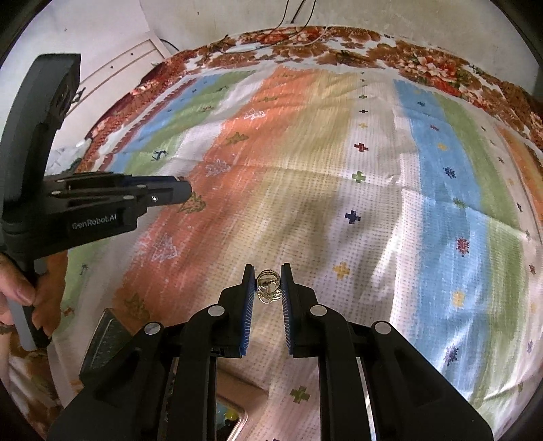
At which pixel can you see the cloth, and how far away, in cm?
(339,169), 23.8 cm

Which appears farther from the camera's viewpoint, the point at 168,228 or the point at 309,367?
the point at 168,228

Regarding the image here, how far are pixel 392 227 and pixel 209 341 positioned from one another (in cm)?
19.5

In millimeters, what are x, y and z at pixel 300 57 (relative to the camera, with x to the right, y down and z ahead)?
(97, -531, 514)

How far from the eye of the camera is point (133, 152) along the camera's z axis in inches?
14.44

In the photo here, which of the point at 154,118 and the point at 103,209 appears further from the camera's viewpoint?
the point at 154,118

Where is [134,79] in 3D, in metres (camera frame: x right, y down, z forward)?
(-0.691, -0.724, 0.697)

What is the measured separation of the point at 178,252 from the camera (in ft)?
0.71

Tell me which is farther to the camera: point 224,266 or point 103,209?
point 224,266

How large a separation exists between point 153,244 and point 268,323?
6.53 inches

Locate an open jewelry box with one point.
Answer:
(105, 343)

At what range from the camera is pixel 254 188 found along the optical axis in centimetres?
24.9

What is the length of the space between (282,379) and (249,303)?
0.10 meters

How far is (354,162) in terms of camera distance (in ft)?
0.79

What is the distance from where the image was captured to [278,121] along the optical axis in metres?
0.32

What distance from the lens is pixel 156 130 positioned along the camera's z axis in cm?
39.7

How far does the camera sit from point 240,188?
0.25m

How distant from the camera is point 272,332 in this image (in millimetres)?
161

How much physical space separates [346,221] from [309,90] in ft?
1.05
